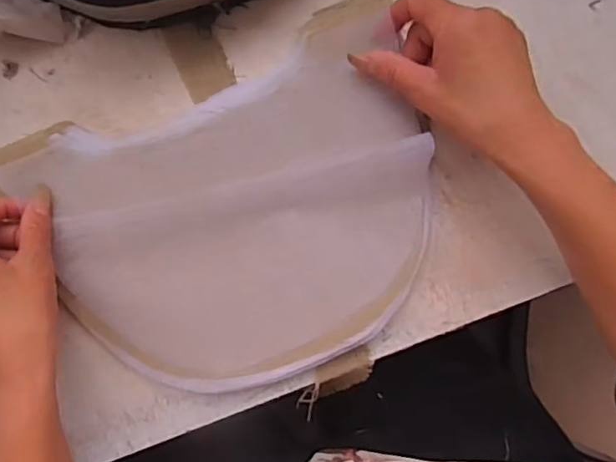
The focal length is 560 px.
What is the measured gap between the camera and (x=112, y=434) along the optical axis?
1.196ft

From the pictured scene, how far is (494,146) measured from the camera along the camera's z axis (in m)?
0.332

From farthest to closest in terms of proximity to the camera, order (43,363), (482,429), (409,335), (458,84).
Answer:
(482,429), (409,335), (458,84), (43,363)

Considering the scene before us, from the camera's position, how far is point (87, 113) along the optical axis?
379 millimetres

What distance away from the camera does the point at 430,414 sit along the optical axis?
44.3 cm

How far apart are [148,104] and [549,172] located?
0.261m

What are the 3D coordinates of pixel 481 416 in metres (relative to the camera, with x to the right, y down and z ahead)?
(0.125, 0.136, 0.441)

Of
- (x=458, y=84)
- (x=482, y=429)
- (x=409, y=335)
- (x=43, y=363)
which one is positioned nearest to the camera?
(x=43, y=363)

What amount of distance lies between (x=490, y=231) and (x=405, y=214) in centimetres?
6.3

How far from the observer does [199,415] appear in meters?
0.371

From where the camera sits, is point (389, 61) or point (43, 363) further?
point (389, 61)

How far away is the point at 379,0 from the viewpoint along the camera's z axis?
1.290ft

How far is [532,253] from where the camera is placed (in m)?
0.392

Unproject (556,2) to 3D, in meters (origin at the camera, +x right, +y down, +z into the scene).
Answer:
(0.174, -0.163, 0.413)

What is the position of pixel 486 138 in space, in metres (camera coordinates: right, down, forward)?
(0.100, -0.054, 0.332)

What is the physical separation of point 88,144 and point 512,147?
10.47 inches

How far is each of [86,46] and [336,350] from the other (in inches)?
10.91

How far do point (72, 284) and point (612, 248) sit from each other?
0.322 m

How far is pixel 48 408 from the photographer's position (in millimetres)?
305

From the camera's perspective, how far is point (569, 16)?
16.28 inches

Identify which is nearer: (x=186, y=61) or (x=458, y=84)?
(x=458, y=84)

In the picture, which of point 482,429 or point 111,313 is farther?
point 482,429

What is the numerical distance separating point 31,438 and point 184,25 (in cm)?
28.6
